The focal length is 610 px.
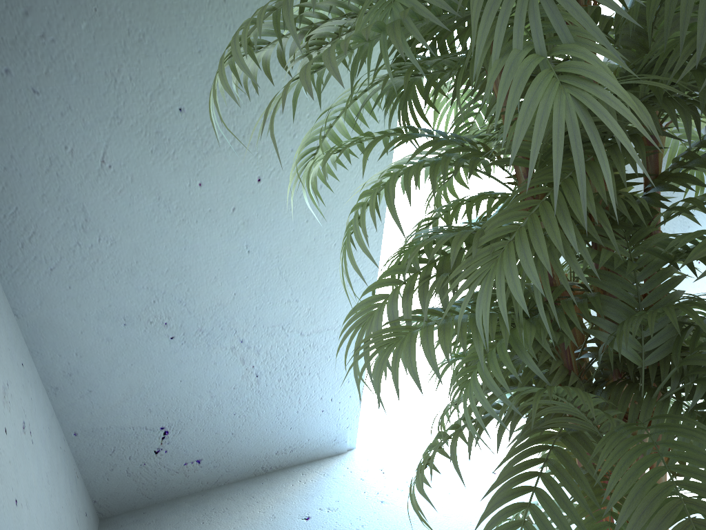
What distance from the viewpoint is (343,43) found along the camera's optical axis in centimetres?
67

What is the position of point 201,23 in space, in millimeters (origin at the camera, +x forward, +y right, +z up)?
(1390, -344, 549)

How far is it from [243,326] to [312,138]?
110cm

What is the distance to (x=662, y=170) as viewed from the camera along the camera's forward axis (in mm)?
2264

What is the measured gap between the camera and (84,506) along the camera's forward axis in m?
2.24

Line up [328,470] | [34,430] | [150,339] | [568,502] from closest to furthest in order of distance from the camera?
[568,502] < [34,430] < [150,339] < [328,470]

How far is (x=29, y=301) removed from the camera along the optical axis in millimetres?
1714

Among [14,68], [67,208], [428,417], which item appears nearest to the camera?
[14,68]

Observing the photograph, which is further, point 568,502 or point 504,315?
point 568,502

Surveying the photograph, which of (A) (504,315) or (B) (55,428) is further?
(B) (55,428)

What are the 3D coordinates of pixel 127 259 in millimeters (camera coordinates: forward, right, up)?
(1733, -640, 17)

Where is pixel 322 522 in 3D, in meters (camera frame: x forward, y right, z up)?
(2.23, -0.11, -0.94)

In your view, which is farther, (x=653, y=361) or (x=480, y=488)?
(x=480, y=488)

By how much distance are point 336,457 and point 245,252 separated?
1.30m

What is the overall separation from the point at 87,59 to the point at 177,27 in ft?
0.69

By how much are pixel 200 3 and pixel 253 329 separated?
42.7 inches

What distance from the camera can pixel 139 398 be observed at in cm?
212

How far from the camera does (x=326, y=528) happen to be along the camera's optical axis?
2.18 m

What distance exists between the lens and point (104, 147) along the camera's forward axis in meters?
1.50

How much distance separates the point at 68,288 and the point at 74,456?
31.8 inches

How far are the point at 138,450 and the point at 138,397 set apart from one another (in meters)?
0.31

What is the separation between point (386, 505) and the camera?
2278mm

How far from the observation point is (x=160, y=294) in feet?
6.09
